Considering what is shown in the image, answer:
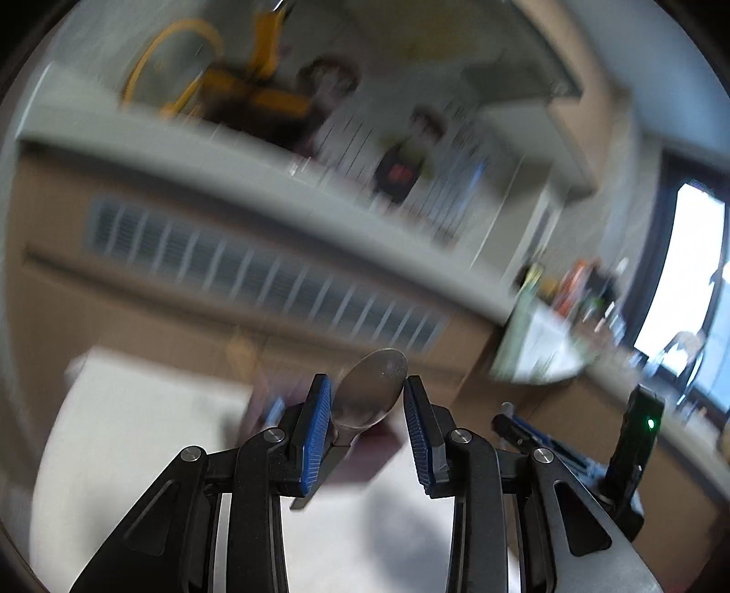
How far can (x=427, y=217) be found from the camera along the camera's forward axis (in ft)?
3.362

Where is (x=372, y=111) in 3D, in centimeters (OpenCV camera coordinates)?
(2.1, -65.5, 77.1)

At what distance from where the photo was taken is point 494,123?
3.036 feet

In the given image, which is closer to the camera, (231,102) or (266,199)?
(266,199)

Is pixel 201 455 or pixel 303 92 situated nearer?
pixel 201 455

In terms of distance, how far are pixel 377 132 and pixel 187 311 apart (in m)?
0.818

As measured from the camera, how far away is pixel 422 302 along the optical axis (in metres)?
0.457

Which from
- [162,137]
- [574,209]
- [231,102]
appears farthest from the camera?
[574,209]

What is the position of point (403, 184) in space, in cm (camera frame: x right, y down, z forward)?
(13.4, -44.0, 93.1)

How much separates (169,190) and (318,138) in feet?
2.144

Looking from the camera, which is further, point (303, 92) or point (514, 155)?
point (514, 155)

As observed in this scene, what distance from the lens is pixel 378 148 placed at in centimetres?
84.0

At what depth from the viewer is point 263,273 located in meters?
0.338

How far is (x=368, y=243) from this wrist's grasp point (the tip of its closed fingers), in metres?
0.250

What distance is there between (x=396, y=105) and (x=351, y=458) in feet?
3.320

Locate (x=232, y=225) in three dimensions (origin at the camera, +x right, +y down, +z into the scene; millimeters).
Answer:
(-158, -99, 298)

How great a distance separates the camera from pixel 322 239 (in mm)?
350

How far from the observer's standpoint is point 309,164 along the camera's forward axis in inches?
31.14

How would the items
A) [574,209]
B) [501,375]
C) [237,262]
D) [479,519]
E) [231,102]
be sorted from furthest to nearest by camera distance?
[574,209], [501,375], [231,102], [237,262], [479,519]

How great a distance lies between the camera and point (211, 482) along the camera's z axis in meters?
0.058

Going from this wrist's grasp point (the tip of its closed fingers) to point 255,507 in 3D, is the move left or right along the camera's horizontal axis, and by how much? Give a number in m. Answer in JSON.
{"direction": "left", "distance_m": 0.025}

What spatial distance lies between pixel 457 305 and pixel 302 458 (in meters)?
0.464

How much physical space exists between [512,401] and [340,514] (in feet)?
2.303

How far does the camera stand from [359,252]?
14.87 inches

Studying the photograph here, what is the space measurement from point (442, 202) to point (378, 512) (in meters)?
1.035

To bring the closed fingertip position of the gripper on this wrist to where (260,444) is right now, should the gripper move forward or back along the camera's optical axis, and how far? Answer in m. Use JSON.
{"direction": "back", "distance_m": 0.061}

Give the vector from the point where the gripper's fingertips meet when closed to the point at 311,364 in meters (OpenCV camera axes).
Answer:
(-0.084, 0.052, 0.295)
